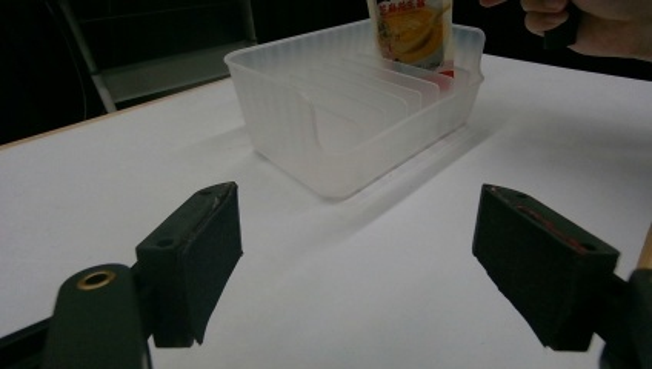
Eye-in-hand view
Question: I'm trying to tell which is farther from the camera, the point at <435, 300> or the point at <234, 113>.
Answer: the point at <234, 113>

Question: Need depth of the point at <577, 166> from the camera. [cm] Don't use digits.
Answer: thirty centimetres

Question: depth of the point at <192, 65>
[cm] Don't use digits.
Answer: one hundred seventy-five centimetres

Question: Which has the larger distance to the camera, the point at <598, 292> or the point at <629, 89>?
Answer: the point at <629, 89>

Question: distance from camera to the point at <136, 46> in cm? Don't use digits.
Answer: one hundred fifty-three centimetres

Question: Please determine how far apart the point at <192, 65> and the point at <598, 292> are. [cm] Don't use digits.
Answer: one hundred ninety-six centimetres

Question: What is the Euclidean distance between the point at <435, 300> and the point at <629, 89> in cm? Don't use digits.
Answer: forty-six centimetres

